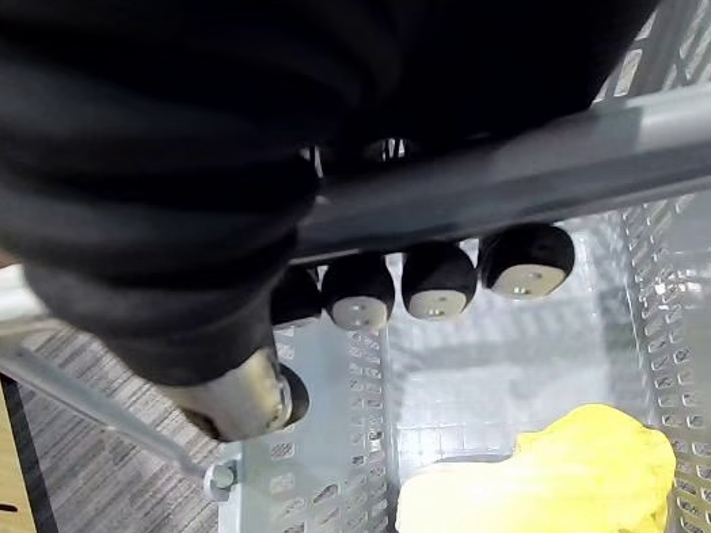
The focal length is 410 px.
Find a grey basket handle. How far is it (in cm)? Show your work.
Position in the image: (546, 158)
Edge pixels: (541, 129), (559, 220)
Size in pixels = √((559 - 541)² + (220 - 129)²) = 93 px
Real size ≈ 1.8 cm
Distance = focal length · real size / size in pixels = 410 · 1.8 / 93 = 7.9 cm
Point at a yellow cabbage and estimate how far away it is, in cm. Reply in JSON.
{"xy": [546, 510], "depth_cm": 26.4}
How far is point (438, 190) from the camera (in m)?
0.08
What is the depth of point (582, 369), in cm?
30.5
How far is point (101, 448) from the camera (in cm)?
95.7
